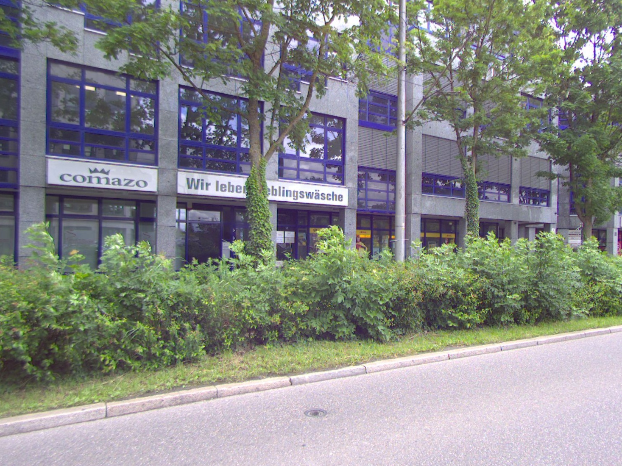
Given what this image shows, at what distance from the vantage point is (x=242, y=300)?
551 centimetres

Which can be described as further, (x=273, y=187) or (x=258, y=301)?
(x=273, y=187)

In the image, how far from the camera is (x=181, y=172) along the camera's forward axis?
14.3 m

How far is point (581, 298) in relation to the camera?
9.28 metres

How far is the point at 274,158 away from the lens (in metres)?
16.2

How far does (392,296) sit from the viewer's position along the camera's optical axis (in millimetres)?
7078

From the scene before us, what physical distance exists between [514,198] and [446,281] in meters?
19.0

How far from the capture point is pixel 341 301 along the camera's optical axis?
6.01 metres

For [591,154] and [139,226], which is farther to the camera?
[591,154]

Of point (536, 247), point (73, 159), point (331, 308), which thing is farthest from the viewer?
point (73, 159)

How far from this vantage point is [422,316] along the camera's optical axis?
744 cm

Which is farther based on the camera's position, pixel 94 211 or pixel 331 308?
pixel 94 211

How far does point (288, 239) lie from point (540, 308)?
12.5 m

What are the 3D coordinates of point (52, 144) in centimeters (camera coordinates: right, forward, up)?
(-777, 1290, 256)

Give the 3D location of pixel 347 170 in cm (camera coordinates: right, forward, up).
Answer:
(157, 1787, 257)

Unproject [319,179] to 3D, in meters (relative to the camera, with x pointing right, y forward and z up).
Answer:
(0.35, 17.35, 2.12)

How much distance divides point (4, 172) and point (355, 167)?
40.6ft

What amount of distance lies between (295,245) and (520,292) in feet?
40.8

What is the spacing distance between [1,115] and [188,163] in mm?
5323

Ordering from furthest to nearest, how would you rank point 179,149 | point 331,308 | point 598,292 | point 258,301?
point 179,149
point 598,292
point 331,308
point 258,301

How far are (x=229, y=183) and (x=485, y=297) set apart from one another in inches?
401

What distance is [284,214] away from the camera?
1949 centimetres

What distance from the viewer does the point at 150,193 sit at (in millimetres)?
15305
